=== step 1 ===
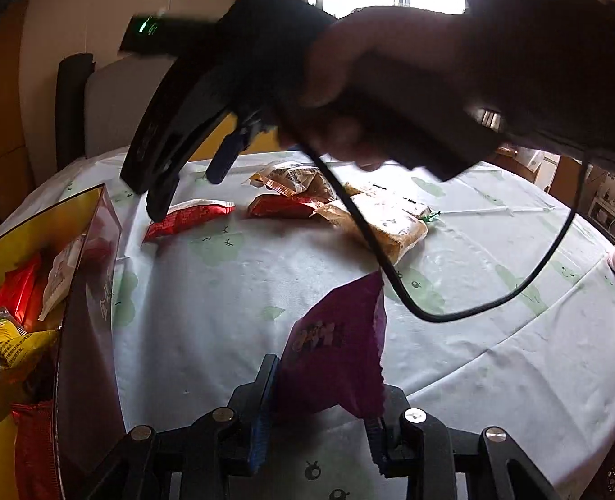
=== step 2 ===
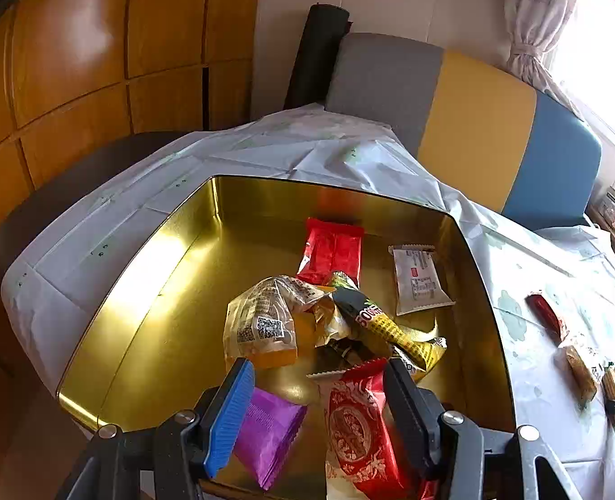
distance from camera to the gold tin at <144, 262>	198 millimeters
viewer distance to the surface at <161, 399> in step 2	152 millimeters
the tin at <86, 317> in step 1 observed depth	95 millimeters
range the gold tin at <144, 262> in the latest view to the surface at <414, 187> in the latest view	392 millimeters
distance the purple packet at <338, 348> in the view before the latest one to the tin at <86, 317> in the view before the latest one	113 millimeters
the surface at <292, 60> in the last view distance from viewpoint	1119 millimeters
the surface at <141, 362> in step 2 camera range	170 millimeters
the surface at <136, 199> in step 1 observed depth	279 millimeters
